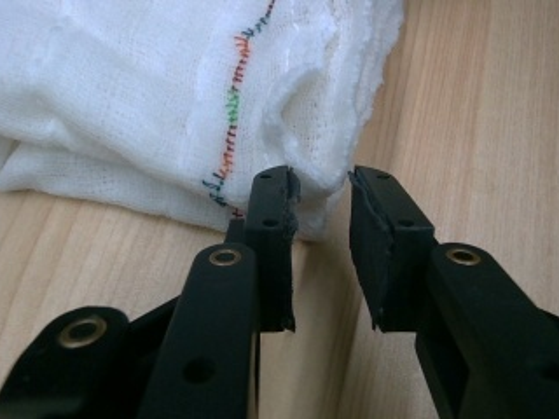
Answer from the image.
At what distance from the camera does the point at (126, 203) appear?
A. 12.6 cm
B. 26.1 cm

A.

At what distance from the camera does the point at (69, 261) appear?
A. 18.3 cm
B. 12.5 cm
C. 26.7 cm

B.

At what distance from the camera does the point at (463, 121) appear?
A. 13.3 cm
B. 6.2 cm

A.

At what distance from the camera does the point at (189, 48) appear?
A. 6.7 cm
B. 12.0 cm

B.

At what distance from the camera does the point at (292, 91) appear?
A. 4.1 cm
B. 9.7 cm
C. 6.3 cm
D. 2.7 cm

B.

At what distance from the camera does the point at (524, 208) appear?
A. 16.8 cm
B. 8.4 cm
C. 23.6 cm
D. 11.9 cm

D.

